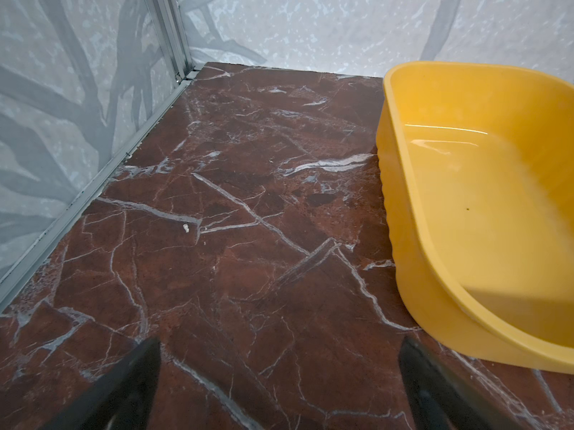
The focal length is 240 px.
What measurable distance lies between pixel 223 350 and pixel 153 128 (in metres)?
0.25

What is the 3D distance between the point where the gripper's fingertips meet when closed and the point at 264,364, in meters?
0.07

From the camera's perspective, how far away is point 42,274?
0.589ft

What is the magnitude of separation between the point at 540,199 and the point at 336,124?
200 mm

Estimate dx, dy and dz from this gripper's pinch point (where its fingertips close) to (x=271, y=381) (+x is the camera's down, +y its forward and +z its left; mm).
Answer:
(43, 51, 6)

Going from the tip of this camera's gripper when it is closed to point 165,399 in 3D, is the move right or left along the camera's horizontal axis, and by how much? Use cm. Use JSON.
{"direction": "left", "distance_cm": 6.7}

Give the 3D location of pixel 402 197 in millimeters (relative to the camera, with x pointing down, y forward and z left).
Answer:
(-10, 158, -74)

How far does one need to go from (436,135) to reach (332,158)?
119 mm

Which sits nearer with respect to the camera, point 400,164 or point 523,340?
point 523,340

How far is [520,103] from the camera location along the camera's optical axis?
0.24m

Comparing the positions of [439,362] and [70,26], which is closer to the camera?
[439,362]

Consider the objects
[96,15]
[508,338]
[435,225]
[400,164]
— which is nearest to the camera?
[508,338]

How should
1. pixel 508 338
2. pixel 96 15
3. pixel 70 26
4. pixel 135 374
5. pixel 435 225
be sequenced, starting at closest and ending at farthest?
1. pixel 135 374
2. pixel 508 338
3. pixel 435 225
4. pixel 70 26
5. pixel 96 15

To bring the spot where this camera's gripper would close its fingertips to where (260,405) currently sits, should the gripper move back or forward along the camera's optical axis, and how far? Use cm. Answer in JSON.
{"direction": "forward", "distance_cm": 4.4}

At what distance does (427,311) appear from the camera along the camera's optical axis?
5.52 inches

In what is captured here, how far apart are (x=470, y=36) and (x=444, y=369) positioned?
1.388 feet

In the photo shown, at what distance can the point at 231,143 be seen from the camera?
0.888ft

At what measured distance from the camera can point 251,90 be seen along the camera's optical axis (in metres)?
0.34

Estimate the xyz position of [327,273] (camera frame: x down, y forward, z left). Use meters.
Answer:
(0.041, 0.184, -0.030)

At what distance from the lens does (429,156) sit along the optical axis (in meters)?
0.25

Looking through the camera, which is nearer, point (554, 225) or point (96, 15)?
point (554, 225)

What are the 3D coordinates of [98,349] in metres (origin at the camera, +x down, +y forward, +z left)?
(0.081, 0.152, 0.122)

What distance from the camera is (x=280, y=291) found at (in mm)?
176

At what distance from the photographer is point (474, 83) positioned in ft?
0.80

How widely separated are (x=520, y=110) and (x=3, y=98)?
0.48m

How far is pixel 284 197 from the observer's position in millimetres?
226

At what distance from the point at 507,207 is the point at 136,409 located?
285mm
